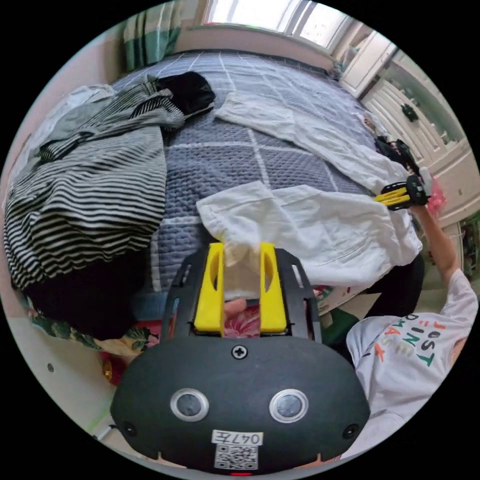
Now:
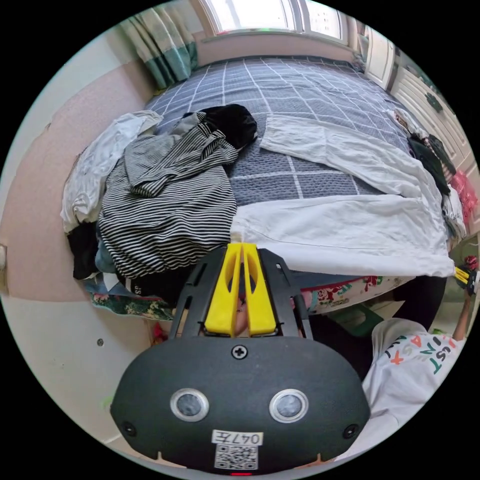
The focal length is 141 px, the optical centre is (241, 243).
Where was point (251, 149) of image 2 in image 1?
[204, 118]
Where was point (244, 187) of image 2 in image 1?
[185, 157]
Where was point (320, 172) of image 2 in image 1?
[287, 149]
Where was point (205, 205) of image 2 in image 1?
[112, 166]
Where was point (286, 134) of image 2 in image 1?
[249, 108]
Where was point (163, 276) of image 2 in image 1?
[49, 289]
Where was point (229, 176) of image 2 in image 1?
[168, 143]
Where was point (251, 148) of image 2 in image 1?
[204, 117]
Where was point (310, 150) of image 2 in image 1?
[276, 126]
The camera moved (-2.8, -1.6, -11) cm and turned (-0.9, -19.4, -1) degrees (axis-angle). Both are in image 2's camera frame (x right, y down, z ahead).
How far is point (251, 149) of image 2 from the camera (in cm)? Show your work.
Same point in image 1: (204, 118)
Lens distortion: too large to triangulate
Estimated depth ≈ 36.4 cm
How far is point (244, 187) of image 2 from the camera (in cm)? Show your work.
Same point in image 1: (185, 157)
Lens distortion: too large to triangulate
Estimated depth ≈ 34.1 cm
